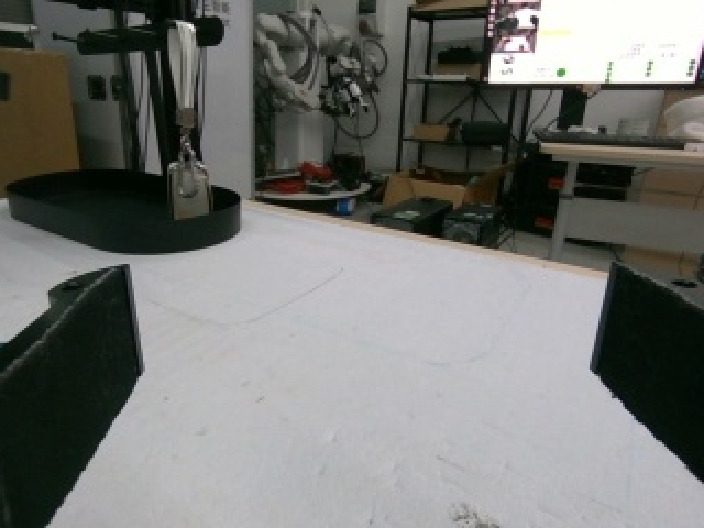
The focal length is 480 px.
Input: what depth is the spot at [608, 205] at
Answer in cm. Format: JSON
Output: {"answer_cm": 168.9}
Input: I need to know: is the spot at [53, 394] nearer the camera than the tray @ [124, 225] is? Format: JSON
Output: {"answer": true}
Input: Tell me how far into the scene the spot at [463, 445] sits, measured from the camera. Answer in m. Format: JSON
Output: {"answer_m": 0.203}
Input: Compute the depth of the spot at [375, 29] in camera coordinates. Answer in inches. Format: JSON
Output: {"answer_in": 128.5}
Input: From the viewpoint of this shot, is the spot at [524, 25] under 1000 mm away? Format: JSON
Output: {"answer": false}
